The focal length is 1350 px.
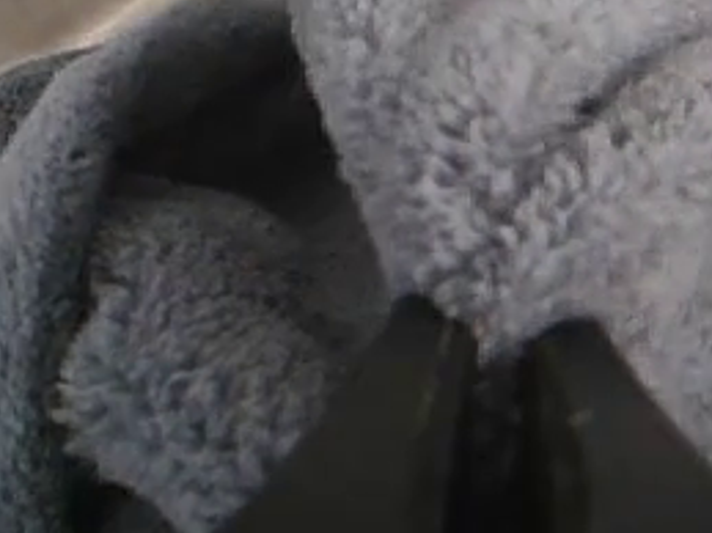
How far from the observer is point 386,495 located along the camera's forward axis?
85mm

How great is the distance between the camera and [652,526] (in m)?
0.080

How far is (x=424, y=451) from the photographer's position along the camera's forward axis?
0.091 m

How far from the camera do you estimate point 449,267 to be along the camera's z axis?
0.118 meters

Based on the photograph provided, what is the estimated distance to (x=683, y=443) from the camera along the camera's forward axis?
0.091 m

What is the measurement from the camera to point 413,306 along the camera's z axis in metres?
0.116

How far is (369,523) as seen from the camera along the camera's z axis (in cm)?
8.1

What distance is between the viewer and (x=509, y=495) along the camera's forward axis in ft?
0.365

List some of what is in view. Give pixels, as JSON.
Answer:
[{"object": "blue-grey towel", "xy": [617, 9]}]
